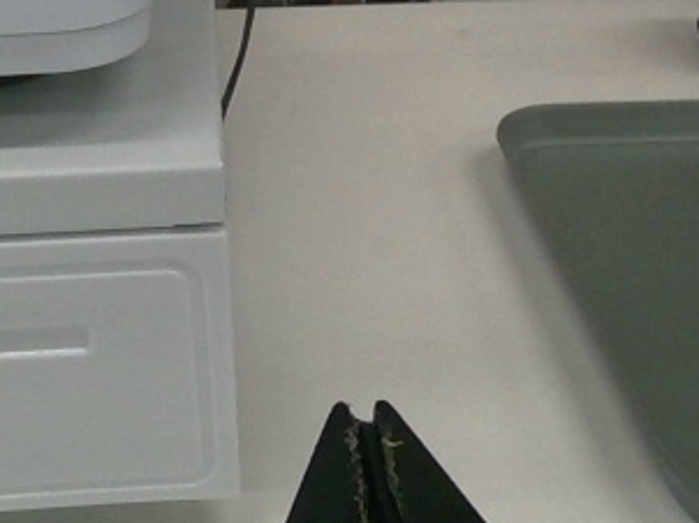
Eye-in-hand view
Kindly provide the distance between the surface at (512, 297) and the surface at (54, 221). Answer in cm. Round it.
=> about 20 cm
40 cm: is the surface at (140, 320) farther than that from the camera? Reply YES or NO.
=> NO
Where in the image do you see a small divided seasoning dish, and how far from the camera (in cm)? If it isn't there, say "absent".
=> absent
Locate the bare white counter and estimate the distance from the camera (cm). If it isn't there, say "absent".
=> (394, 232), 39 cm
